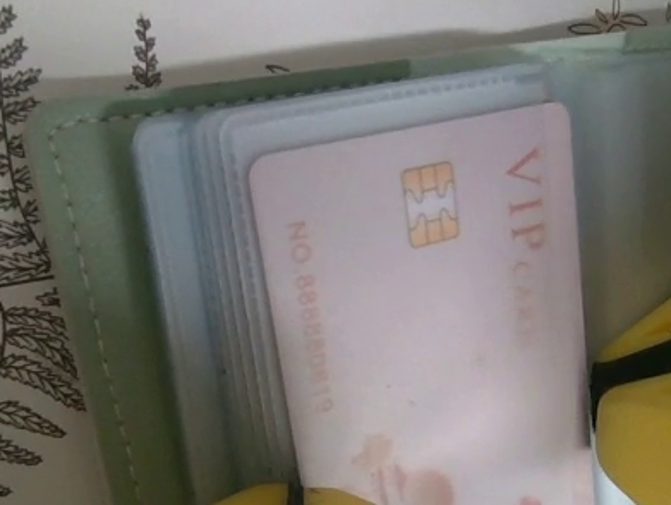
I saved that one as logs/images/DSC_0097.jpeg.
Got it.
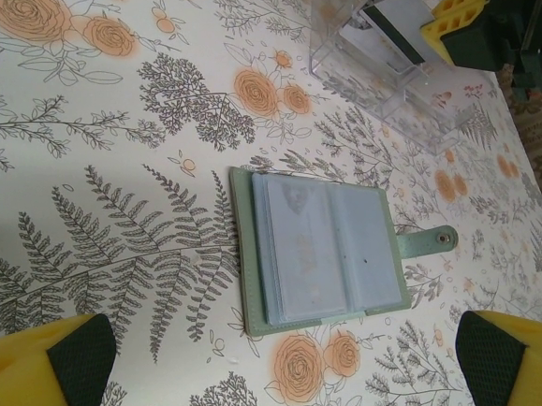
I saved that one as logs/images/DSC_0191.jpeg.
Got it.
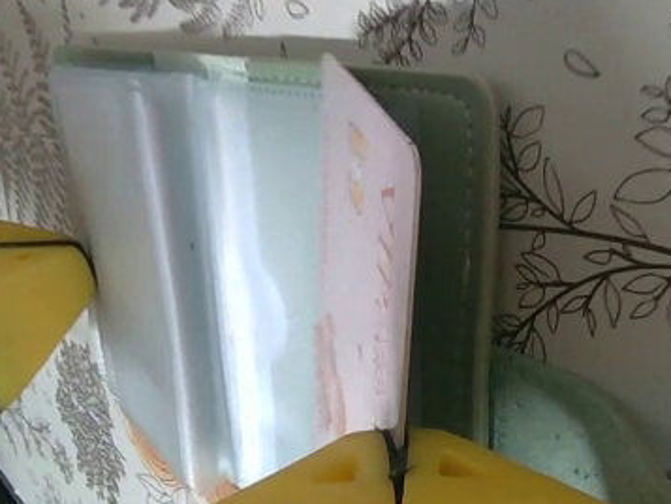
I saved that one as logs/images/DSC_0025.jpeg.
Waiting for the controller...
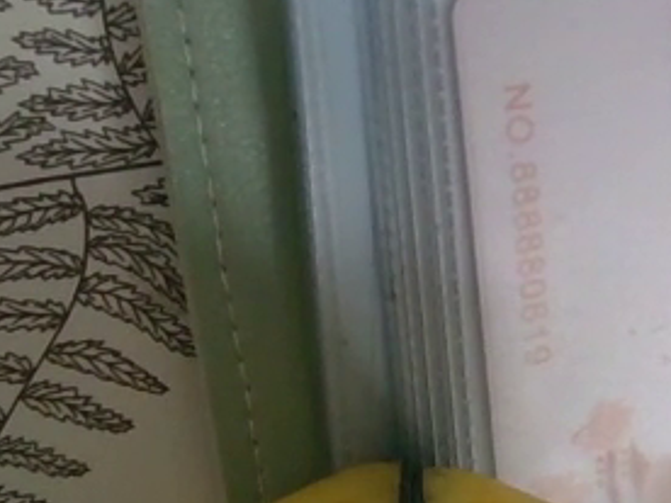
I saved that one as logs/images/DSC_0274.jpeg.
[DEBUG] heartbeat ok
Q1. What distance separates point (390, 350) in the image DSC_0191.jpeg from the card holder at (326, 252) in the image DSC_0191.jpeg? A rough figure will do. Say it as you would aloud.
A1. ten centimetres

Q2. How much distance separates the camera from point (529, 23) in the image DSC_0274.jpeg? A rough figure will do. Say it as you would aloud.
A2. eight centimetres

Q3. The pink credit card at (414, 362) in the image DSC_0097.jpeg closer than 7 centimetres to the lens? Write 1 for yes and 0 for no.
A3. 0

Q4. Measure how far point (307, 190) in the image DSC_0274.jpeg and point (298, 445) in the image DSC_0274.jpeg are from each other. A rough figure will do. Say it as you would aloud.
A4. three centimetres

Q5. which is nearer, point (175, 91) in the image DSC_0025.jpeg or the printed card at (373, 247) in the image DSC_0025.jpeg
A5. the printed card at (373, 247) in the image DSC_0025.jpeg

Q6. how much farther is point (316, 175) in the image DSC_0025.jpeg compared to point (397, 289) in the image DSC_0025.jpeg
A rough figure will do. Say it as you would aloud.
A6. four centimetres

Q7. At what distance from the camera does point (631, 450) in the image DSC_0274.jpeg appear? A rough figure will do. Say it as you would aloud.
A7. ten centimetres

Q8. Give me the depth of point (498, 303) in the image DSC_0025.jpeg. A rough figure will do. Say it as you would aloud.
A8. eleven centimetres

